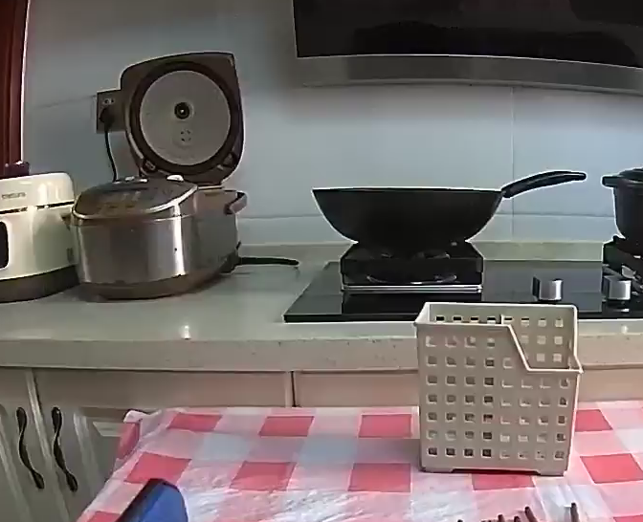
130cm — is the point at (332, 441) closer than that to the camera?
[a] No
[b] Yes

b

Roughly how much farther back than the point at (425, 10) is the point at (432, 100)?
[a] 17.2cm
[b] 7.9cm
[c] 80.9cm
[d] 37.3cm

a

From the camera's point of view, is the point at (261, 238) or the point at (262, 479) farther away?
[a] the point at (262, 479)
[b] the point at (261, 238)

b

